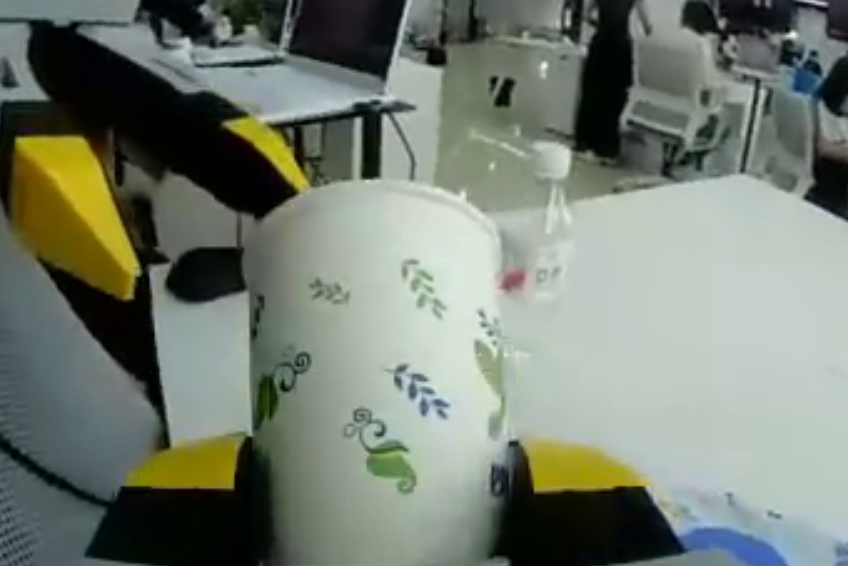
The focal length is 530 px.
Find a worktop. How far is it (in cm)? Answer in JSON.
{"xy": [826, 330], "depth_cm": 43.8}
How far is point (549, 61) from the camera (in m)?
4.357
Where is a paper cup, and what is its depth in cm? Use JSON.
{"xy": [377, 380], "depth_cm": 9.4}
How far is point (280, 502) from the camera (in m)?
0.086
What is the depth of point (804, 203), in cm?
85.6
